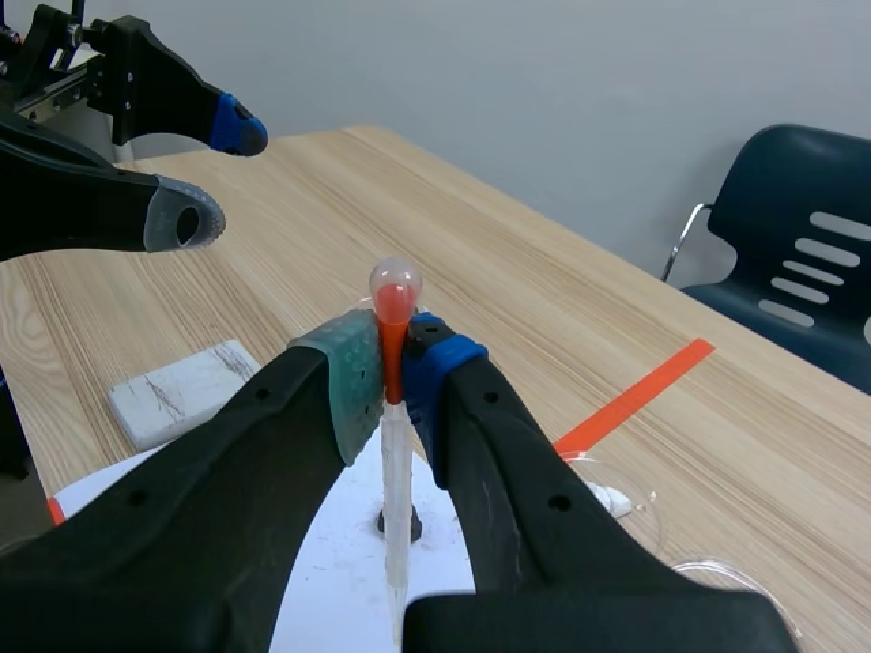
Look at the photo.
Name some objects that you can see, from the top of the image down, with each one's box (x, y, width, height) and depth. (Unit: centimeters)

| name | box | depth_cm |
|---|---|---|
| dark blue plastic chair | [663, 125, 208, 268] | 99.7 |
| orange tape strip | [554, 339, 160, 115] | 43.7 |
| white eraser block | [109, 340, 151, 112] | 38.1 |
| clear petri dish | [562, 454, 102, 101] | 36.7 |
| clear petri dish | [671, 558, 132, 92] | 34.4 |

